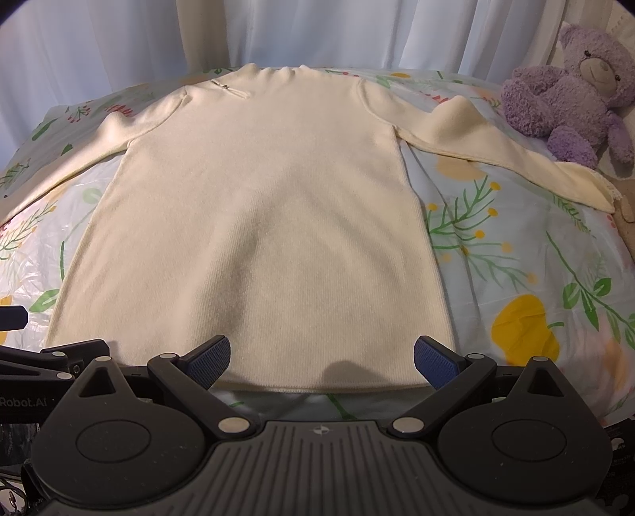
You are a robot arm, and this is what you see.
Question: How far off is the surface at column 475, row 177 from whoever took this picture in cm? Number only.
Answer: 32.0

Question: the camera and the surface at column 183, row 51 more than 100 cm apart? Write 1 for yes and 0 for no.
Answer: 0

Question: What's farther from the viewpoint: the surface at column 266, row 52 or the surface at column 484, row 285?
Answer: surface at column 266, row 52

